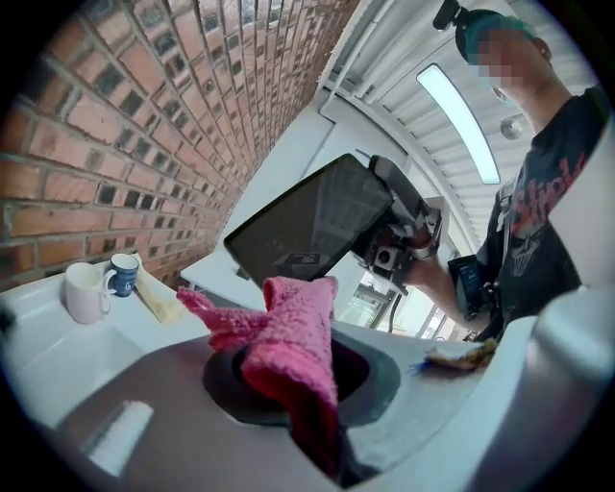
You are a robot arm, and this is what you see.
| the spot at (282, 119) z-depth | 91.4 cm |
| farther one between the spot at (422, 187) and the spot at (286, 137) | The spot at (422, 187) |
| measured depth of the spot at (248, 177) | 103.9 cm |
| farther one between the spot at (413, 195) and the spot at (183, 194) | The spot at (183, 194) |
